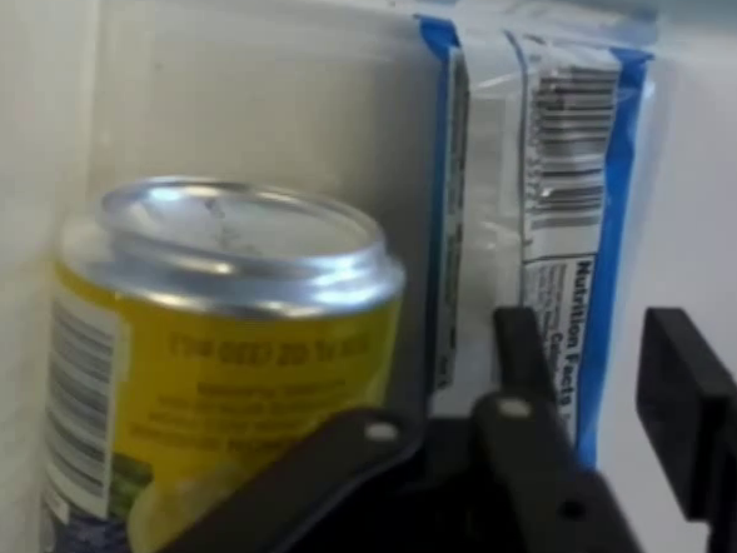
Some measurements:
**Question:** Find the yellow can and give the pixel. Not visible? Then just say "None".
**Answer:** (229, 359)

